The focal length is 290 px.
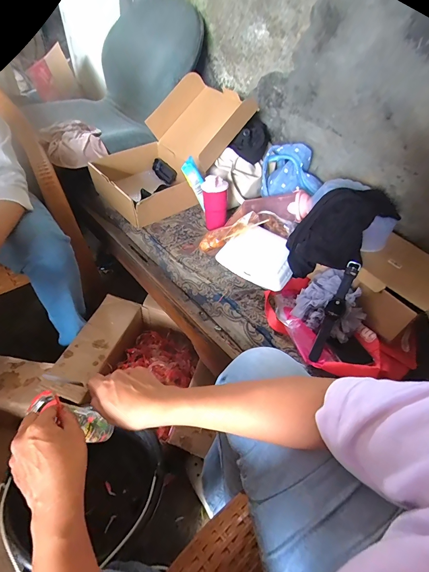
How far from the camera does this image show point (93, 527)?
1.975 ft

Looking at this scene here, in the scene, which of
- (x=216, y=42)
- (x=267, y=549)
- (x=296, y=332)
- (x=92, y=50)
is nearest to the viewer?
(x=267, y=549)

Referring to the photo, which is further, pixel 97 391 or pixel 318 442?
pixel 97 391

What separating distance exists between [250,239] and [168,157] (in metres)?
0.46

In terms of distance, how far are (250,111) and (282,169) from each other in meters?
0.19

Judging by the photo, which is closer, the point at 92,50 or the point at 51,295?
the point at 51,295

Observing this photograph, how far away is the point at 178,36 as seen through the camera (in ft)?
2.87

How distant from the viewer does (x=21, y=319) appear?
33.69 inches

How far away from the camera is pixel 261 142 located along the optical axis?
0.87 metres

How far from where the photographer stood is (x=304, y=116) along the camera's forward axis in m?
0.85

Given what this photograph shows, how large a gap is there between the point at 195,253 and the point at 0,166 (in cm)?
47.6

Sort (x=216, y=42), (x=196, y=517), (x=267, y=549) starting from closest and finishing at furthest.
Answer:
1. (x=267, y=549)
2. (x=196, y=517)
3. (x=216, y=42)

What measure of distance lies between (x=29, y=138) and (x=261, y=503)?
1.07 metres

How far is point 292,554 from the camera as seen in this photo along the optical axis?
1.141 feet

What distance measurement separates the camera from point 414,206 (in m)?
0.79

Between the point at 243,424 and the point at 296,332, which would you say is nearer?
the point at 243,424

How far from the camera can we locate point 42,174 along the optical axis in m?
0.79

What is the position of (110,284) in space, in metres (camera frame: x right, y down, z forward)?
(-0.414, -0.004, 1.168)

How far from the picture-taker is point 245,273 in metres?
0.71

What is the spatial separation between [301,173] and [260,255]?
30.9cm

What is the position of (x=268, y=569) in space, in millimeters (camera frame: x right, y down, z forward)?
(68, 354, 365)

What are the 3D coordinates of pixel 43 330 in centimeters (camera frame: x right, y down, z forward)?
(-52.4, 13.7, 89.7)

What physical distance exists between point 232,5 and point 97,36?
864 millimetres
